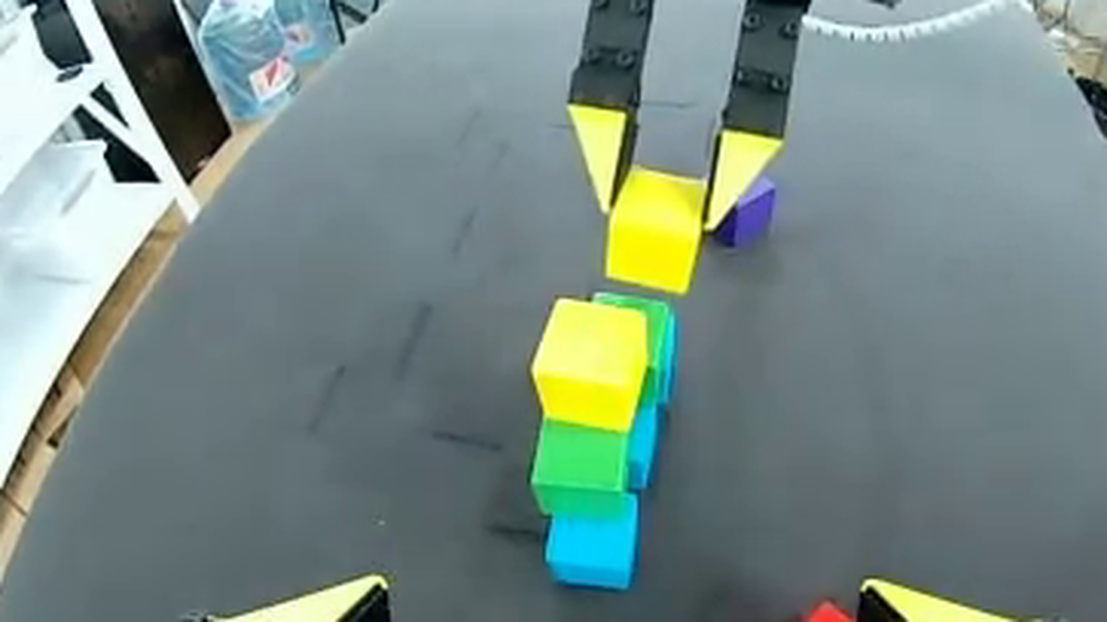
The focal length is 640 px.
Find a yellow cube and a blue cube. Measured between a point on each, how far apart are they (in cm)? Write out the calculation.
Yellow cube: pixel (587, 370), depth ≈ 19.5 cm
Blue cube: pixel (587, 553), depth ≈ 22.1 cm
Offset across the image ≈ 6.6 cm
Depth offset = 22.1 − 19.5 = 2.6 cm
Straight-line distance = √(offset across the image² + depth offset²) = √(6.6² + 2.6²) = 7.1 cm
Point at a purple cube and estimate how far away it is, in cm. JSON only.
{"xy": [751, 218], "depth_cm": 33.4}
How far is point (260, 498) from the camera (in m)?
0.266
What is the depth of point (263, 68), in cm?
165.8
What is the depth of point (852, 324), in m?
0.311
